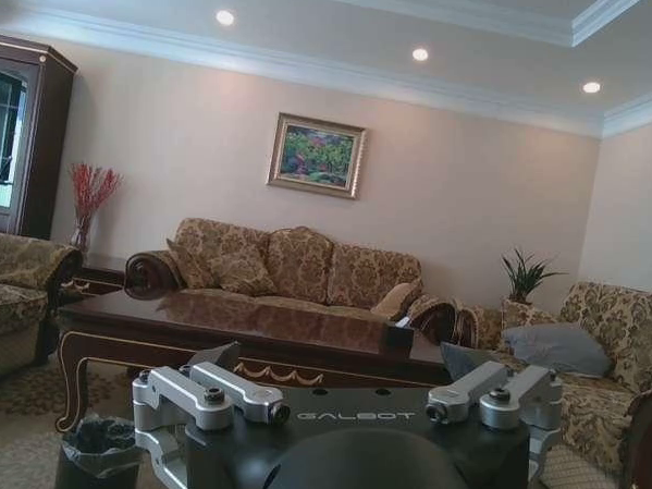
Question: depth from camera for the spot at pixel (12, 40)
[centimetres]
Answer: about 320.0 cm

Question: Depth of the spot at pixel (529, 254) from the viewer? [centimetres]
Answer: about 394.9 cm

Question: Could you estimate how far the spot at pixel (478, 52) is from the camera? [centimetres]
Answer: about 327.2 cm

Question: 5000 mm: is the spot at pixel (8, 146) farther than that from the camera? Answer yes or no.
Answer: no

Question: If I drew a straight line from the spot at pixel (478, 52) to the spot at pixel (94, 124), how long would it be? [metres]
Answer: about 3.226 m

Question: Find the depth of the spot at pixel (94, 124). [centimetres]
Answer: about 368.1 cm

